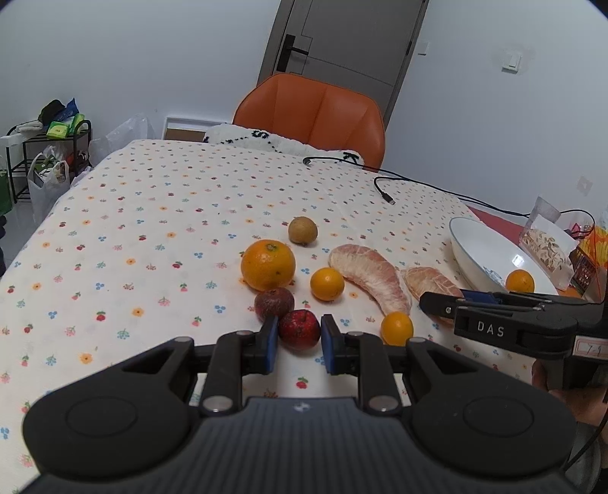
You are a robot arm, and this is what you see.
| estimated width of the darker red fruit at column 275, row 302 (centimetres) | 2.5 |
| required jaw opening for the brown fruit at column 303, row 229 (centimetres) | 2.8 |
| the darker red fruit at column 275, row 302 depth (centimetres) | 16.6 |
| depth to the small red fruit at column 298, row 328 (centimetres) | 15.1 |
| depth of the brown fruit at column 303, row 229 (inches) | 10.2 |
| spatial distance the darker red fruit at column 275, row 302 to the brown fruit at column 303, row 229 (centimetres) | 10.8 |
